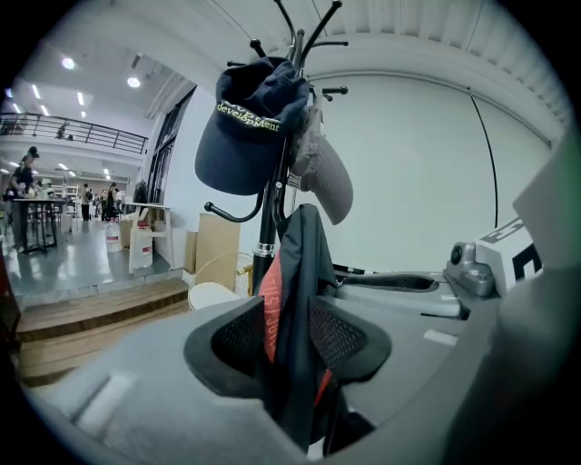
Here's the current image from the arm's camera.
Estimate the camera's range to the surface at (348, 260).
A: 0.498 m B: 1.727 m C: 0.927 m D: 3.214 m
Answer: C
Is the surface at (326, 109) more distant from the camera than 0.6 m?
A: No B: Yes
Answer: B
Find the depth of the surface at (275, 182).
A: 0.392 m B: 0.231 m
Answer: B
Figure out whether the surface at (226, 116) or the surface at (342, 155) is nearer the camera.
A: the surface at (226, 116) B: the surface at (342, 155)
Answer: A
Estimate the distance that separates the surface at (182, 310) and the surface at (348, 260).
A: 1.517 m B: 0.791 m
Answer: A
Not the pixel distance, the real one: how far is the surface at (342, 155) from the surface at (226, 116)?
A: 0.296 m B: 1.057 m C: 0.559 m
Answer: B
